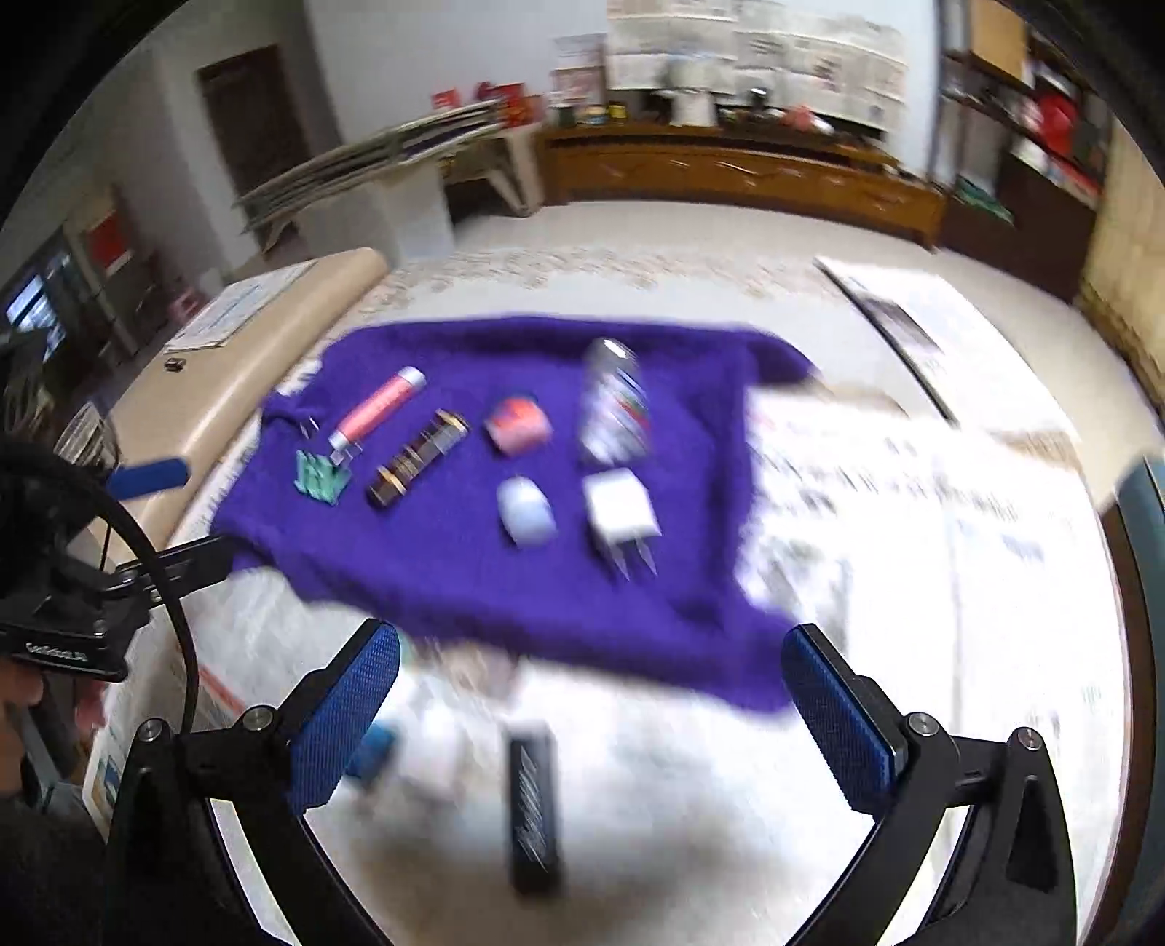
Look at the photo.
(1) If a photographer sorted just the white plug and the pink tube into near and far layers, would the pink tube go in the foreground or the background?
(A) the foreground
(B) the background
Solution: (B) the background
(2) As the camera sees it, on which side, left or right, is the white plug free to be touched without a sideways swipe also catching the pink tube?
(A) left
(B) right
Solution: (B) right
(3) Suppose the pink tube gets flicked horizontally so it crosses the whole picture before leaving. Does it go left or right?
(A) left
(B) right
Solution: (B) right
